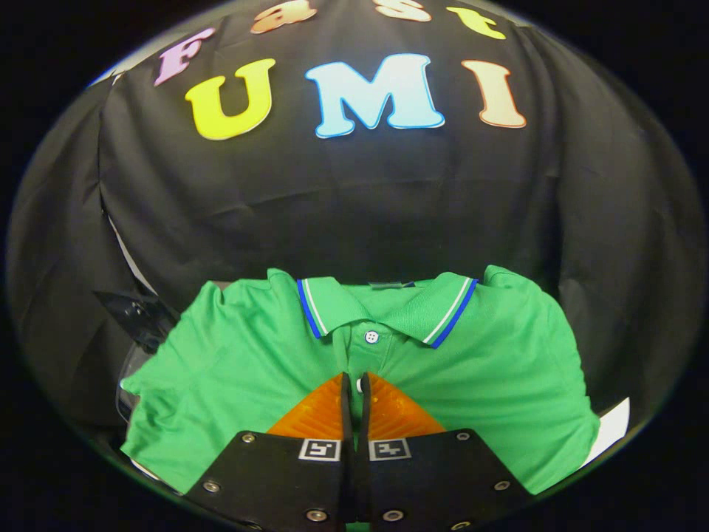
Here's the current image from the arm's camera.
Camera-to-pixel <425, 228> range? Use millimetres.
Around 750mm.
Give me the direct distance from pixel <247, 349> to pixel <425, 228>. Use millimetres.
Straight line: 688mm.
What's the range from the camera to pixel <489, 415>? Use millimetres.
Close to 109mm.
